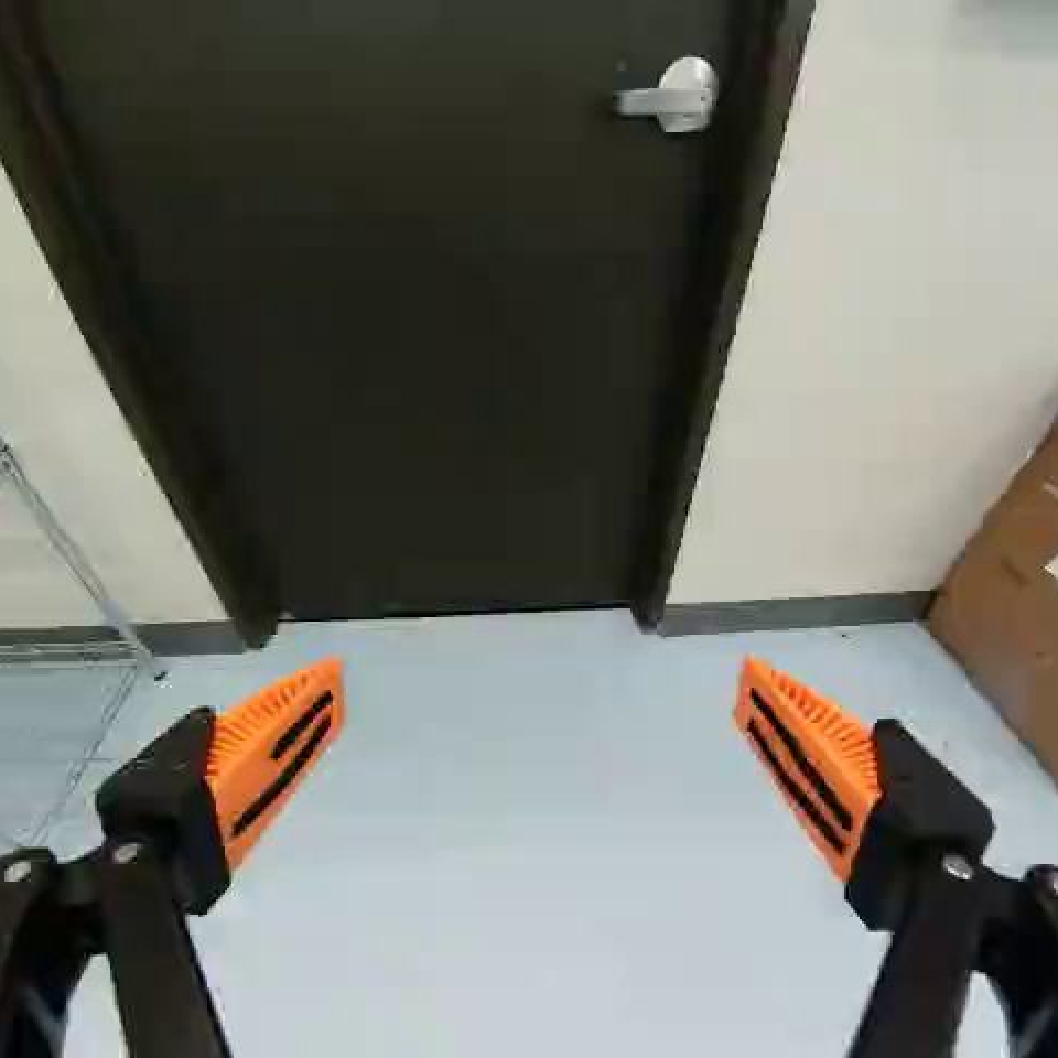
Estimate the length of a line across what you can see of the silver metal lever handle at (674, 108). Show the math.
Physical size ≈ 7.5 cm
Opposite edges: (659, 81), (687, 132)
Apparent size = √((687 - 659)² + (132 - 81)²) = 58 px
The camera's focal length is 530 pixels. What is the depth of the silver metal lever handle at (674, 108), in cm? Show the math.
Depth = focal length · physical size / apparent size = 530 · 7.5 / 58 = 68.5 cm
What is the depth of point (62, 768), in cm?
104.0
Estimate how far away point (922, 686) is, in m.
1.178
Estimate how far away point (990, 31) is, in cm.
63.5
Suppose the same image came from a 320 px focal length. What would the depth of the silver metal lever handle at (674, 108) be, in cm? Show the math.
Depth = focal length · physical size / apparent size = 320 · 7.5 / 58 = 41.4 cm
